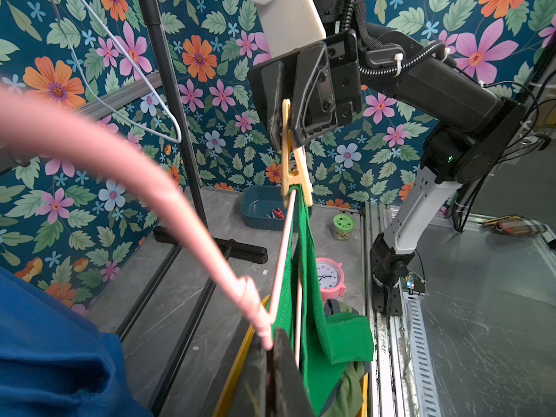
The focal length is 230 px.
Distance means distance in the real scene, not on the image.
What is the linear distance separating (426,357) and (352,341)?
0.723ft

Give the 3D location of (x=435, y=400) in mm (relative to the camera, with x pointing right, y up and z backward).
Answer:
(323, -368, -481)

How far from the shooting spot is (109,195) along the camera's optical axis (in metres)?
0.664

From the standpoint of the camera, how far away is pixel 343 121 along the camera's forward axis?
0.787 ft

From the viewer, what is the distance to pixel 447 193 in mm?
445

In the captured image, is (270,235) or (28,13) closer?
(28,13)

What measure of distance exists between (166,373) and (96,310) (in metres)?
0.279

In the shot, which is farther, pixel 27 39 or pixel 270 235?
pixel 270 235

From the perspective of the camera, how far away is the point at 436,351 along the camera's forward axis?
1.791ft

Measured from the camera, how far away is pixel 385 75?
0.282 m

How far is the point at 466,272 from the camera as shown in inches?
27.49

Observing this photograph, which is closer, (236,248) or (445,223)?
(236,248)

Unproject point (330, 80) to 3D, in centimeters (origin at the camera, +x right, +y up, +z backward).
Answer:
(4.6, 10.6, -20.7)

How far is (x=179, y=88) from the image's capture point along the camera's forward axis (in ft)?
2.738

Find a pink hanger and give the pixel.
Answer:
(204, 234)

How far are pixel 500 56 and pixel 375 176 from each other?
414mm

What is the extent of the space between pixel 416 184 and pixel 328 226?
0.389 meters

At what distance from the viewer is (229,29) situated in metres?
0.686
